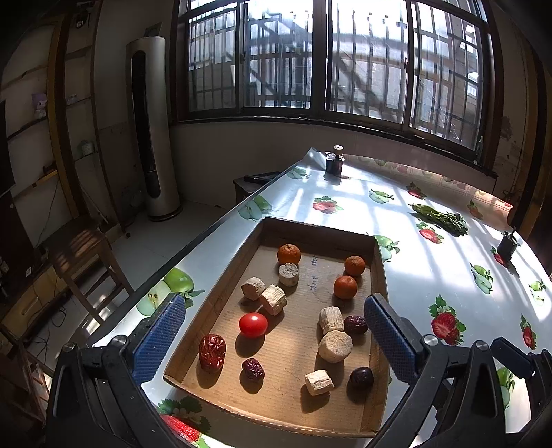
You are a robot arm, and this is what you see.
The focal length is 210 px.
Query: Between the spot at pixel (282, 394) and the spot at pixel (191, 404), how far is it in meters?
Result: 0.094
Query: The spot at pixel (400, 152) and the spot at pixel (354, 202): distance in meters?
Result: 0.908
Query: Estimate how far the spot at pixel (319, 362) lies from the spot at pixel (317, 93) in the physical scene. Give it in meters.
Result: 1.524
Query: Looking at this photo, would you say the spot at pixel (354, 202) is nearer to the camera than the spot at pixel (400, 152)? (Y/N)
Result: Y.
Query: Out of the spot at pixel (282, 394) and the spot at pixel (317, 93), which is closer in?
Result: spot at pixel (282, 394)
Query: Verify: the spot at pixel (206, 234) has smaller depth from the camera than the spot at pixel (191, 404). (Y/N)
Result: N.
